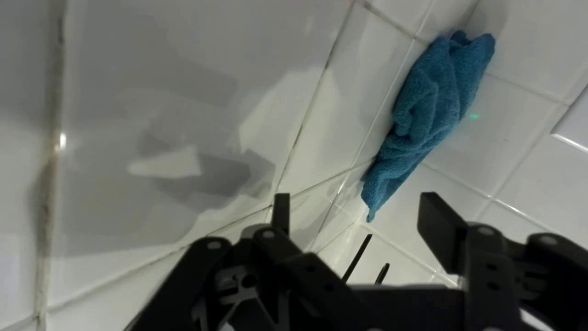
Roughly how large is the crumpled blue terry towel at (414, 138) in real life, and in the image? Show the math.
True size ≈ 18.8 cm
Endpoints: (379, 209), (466, 35)
Apparent size = √((466 − 379)² + (209 − 35)²) = 195 px
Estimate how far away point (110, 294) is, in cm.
11.6
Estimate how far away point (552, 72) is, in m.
0.306
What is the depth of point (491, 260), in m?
0.097
